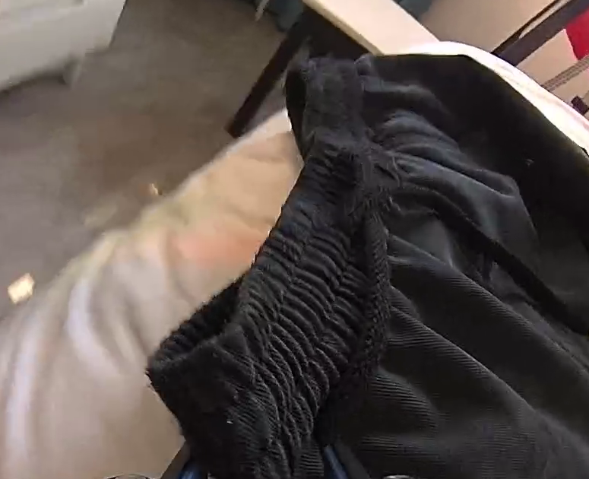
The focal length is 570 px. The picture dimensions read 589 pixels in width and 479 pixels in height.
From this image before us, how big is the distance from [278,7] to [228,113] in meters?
0.680

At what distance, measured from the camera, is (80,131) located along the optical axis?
1.191 m

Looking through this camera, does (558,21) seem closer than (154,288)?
No

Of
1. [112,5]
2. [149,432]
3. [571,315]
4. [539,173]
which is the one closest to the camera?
[149,432]

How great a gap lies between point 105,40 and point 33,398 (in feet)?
3.944

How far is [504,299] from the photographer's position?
1.075 ft

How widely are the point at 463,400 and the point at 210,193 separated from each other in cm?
19.2

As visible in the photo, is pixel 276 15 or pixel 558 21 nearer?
pixel 558 21

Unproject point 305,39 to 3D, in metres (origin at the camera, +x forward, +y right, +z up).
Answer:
(1.249, 0.026, 0.457)

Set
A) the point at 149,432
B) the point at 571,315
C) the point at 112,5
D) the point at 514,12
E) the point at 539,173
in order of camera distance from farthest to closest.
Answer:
the point at 514,12 → the point at 112,5 → the point at 539,173 → the point at 571,315 → the point at 149,432

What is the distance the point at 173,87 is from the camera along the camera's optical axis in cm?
144.7

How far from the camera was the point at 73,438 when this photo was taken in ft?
0.690

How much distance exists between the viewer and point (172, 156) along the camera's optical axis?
1.287 m

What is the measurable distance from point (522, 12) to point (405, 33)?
644 mm

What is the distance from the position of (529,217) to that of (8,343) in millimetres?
334

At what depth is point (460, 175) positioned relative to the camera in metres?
0.352

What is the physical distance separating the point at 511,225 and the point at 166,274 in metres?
0.220

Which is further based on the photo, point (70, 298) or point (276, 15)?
point (276, 15)

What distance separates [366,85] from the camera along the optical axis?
0.411 m

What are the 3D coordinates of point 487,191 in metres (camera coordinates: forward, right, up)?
(0.353, 0.123, 0.033)

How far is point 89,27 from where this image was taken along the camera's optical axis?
115.2 centimetres

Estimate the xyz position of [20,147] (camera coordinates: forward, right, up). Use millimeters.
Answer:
(1088, -562, 207)

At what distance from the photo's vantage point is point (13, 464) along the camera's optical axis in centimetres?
19.1
